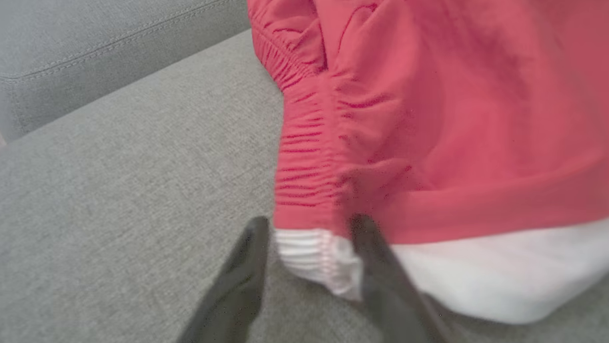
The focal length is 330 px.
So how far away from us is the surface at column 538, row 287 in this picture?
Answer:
I'd say 8.9 cm.
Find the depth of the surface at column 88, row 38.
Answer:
Estimated at 35.2 cm.
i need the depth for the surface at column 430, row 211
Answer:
Roughly 10.3 cm.
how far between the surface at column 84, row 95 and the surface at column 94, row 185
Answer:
Estimated: 26.4 cm.
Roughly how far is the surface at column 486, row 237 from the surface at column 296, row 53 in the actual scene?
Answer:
Just about 12.3 cm.
